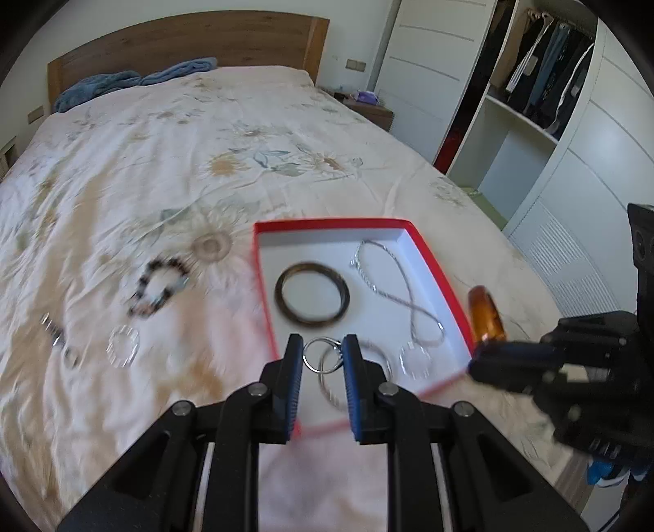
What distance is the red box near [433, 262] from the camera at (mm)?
288 mm.
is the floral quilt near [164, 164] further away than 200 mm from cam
Yes.
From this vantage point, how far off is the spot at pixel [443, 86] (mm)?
1038 mm.
